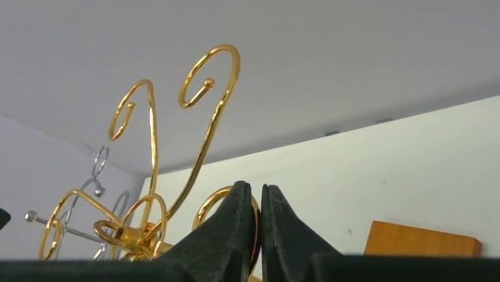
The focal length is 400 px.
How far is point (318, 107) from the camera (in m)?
0.596
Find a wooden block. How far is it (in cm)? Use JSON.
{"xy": [395, 239], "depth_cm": 45.2}
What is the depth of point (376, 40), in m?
0.450
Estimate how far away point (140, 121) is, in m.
0.744
